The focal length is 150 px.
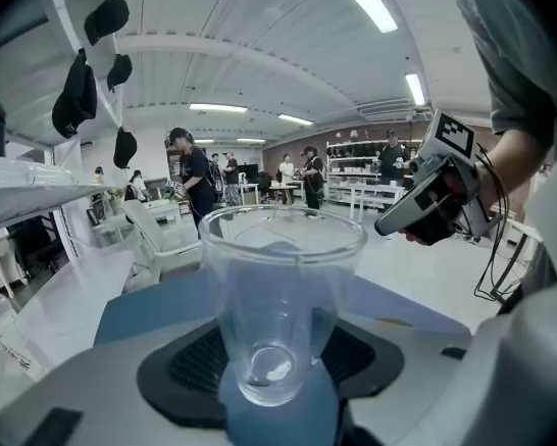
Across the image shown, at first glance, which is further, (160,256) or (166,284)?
(160,256)

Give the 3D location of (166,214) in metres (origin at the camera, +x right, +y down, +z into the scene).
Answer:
(-0.968, -0.086, 1.144)

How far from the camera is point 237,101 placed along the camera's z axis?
2.999 meters

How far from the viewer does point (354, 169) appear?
3.833m

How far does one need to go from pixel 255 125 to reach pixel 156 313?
5.416 m

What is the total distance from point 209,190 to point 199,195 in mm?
114

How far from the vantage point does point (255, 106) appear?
10.966ft

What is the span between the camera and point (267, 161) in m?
5.470

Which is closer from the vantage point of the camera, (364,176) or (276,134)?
(364,176)

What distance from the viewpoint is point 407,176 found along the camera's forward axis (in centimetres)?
293.3

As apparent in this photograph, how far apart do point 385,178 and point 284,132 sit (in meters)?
3.891

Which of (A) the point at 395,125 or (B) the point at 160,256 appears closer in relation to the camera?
(B) the point at 160,256

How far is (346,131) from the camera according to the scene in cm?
382.7

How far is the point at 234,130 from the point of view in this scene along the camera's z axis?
4.587 m

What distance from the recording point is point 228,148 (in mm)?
4640

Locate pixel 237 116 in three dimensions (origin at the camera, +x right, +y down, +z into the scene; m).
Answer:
(-1.115, -2.998, 3.771)

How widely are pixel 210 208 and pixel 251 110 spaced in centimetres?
346.8

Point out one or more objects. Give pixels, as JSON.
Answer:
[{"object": "glass", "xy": [282, 298]}]
